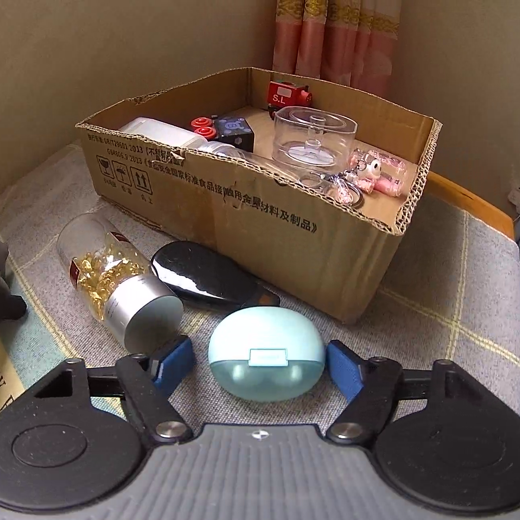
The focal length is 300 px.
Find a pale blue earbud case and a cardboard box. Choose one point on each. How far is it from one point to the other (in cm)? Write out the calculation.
Pale blue earbud case: pixel (266, 352), depth ≈ 13.8 cm
Cardboard box: pixel (270, 216), depth ≈ 14.4 cm
Offset in the image plane ≈ 6.5 cm
Depth offset = 14.4 - 13.8 = 0.6 cm
Distance = √(offset in the image plane² + depth offset²) = √(6.5² + 0.6²) = 6.5 cm
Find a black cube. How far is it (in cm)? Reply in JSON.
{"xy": [234, 130], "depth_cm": 23.2}
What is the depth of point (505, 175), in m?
0.86
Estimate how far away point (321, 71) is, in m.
0.56
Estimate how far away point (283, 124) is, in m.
0.24
